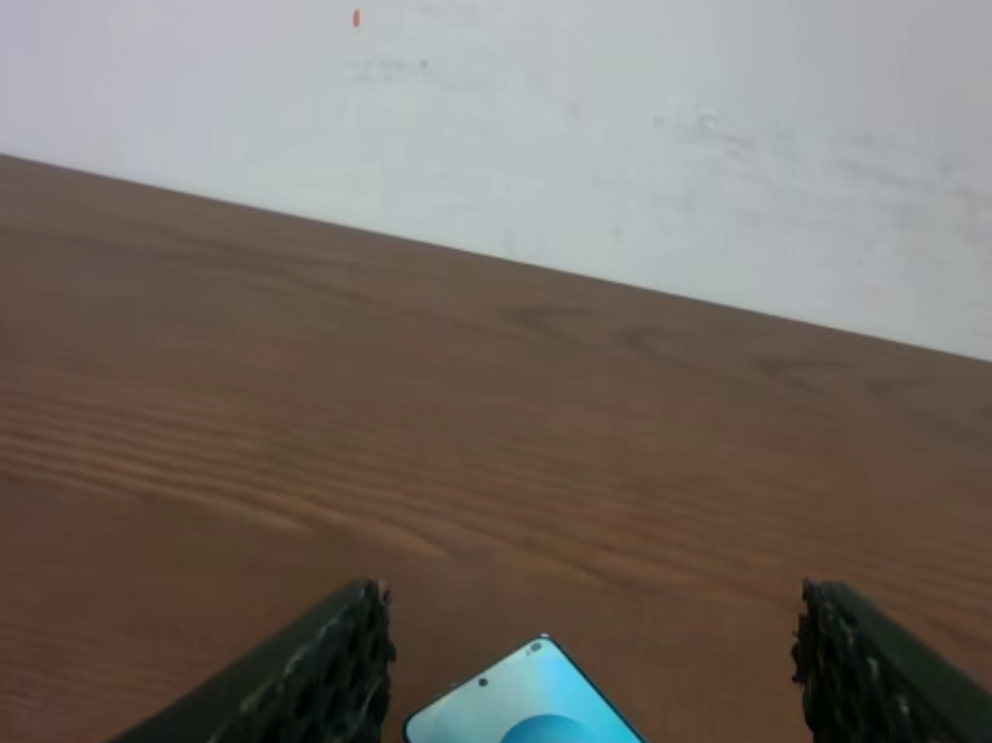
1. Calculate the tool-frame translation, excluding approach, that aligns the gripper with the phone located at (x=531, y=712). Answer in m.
left by 0.021; down by 0.146
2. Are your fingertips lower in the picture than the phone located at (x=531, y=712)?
no
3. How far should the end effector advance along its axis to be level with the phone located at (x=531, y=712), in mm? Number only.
99
